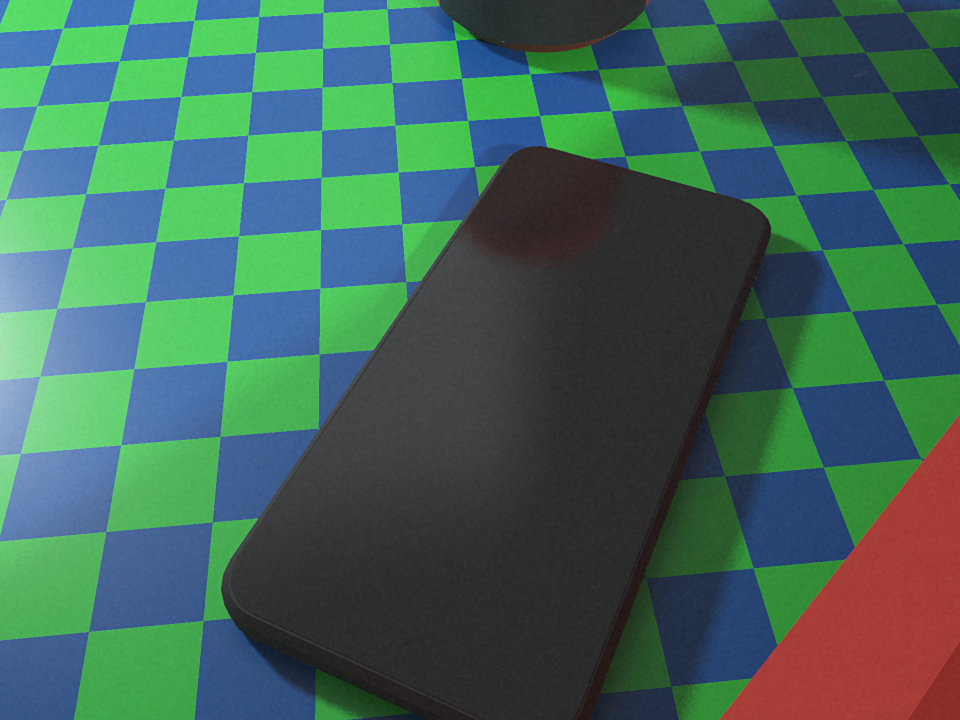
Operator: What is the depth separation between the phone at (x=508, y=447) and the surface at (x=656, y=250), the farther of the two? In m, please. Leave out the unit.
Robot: 0.034
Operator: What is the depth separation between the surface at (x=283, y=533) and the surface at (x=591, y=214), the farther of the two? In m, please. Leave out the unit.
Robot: 0.054
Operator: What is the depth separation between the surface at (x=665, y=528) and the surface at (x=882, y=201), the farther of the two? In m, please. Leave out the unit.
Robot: 0.059
